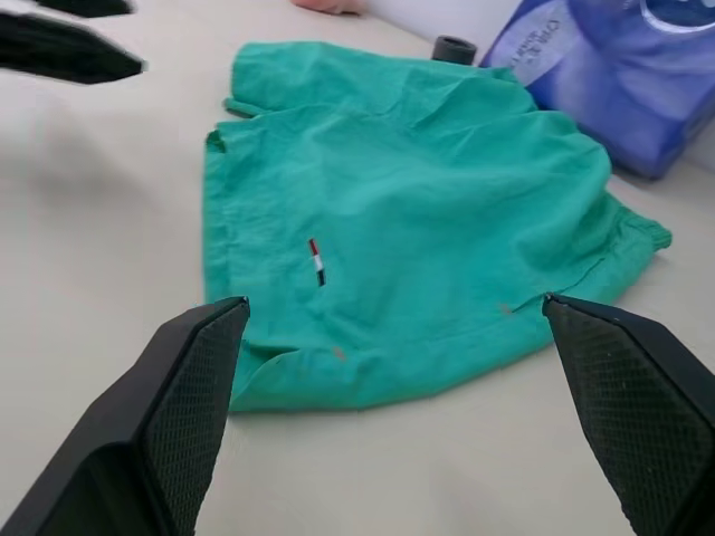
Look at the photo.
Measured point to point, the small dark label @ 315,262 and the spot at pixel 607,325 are 178 millimetres apart.
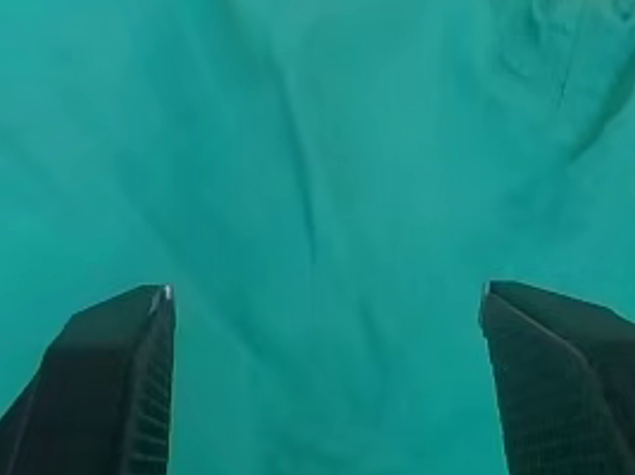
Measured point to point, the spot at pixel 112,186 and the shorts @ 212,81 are 35 millimetres apart.
